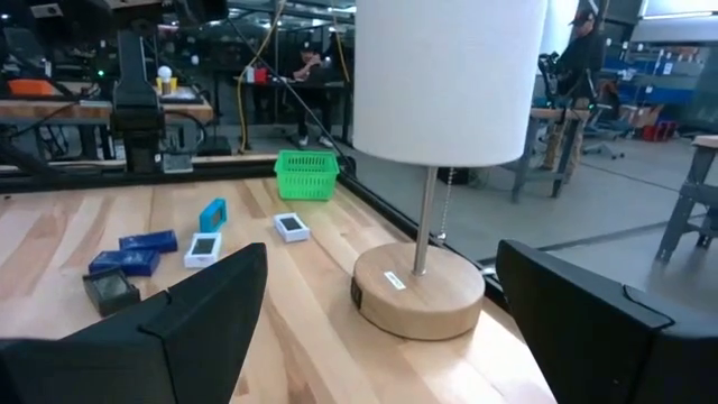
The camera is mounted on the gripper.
Query: Please say if the blue rectangles at pixel (134, 256) is on the left or right of the tool.
Result: left
Query: The blue rectangles at pixel (134, 256) — how far ahead of the fingertips along the approach axis? In mm, please. Number only.
Result: 265
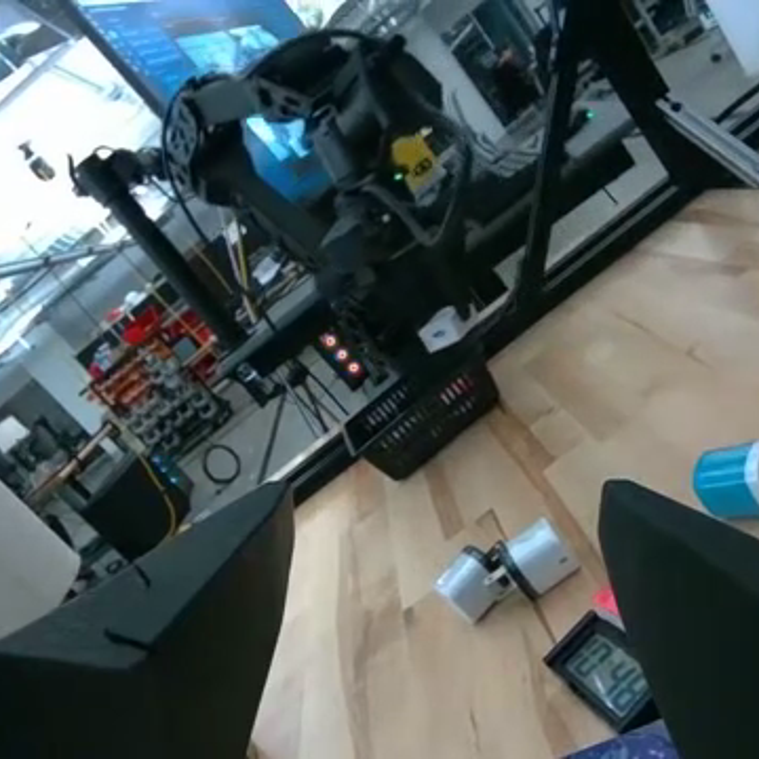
Query: Please say if the teal plug at pixel (749, 479) is on the left or right of the tool.
Result: right
Query: The teal plug at pixel (749, 479) — how far ahead of the fingertips along the approach axis? In mm, please. Number only.
Result: 179
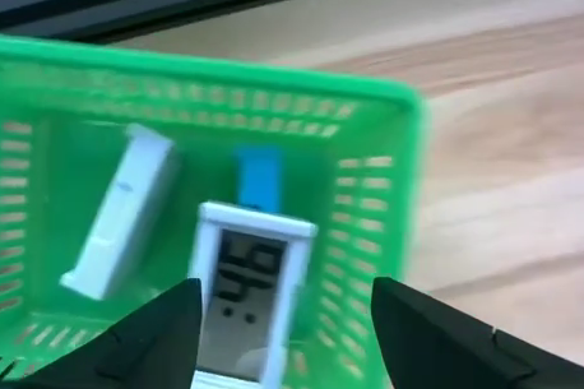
Query: Please say if the small display at pixel (248, 300) is on the left or right of the tool.
Result: left
Query: The small display at pixel (248, 300) — how far ahead of the fingertips along the approach axis? In mm, please. Number only.
Result: 16
